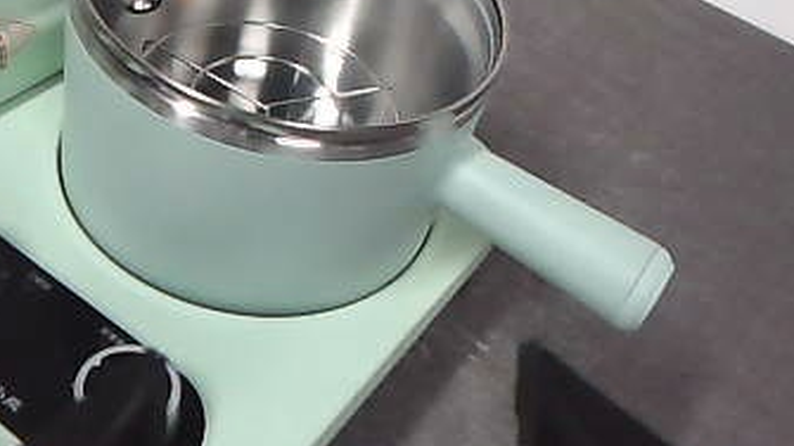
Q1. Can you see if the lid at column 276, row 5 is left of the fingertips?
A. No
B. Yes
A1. B. Yes

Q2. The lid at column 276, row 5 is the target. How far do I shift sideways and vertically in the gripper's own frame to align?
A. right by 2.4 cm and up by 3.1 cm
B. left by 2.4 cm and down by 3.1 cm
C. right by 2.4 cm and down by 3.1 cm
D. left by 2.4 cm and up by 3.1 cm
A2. B. left by 2.4 cm and down by 3.1 cm

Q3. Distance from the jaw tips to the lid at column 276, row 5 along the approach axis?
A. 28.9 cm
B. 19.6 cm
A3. A. 28.9 cm

